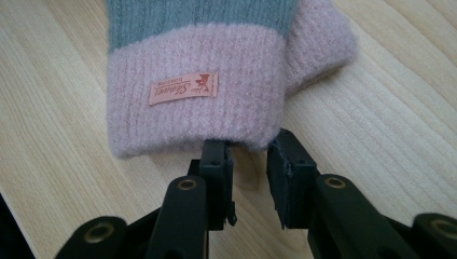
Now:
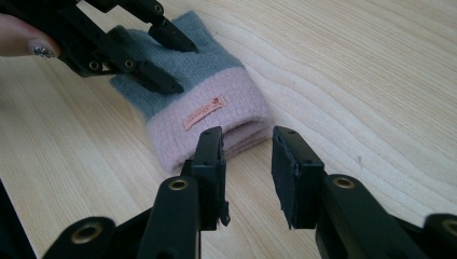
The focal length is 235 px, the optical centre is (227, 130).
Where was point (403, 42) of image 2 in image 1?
out of view
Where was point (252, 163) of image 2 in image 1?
[310, 105]
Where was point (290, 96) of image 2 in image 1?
[378, 12]
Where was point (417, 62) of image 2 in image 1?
out of view
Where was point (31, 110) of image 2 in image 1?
out of view
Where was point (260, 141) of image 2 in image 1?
[324, 75]
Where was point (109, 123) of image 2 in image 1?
[99, 23]
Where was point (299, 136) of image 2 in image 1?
on the gripper
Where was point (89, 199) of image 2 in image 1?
[72, 128]
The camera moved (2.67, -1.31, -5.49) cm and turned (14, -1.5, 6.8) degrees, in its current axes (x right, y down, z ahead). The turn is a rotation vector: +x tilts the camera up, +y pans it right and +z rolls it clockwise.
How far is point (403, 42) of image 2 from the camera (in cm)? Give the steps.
Match in image 1: out of view, so can't triangulate
Depth by eye ≈ 18.9 cm
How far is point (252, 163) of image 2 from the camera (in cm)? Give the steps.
Match in image 1: (310, 105)
Lens distortion: small
Corrected for the turn = (310, 105) rotated by (-14, 1.5, -6.8) degrees = (317, 152)
Parallax in x = 317 - 252 = 65 px
Pixels from centre = 317 - 227 = 90 px
Depth = (focal length · move right - pixels from centre · move ahead) / parallax = (235 · 2.67 - 90 · (-5.49)) / 65 = (627.45 - (-494.1)) / 65 = 1121.55 / 65 = 17.3 cm
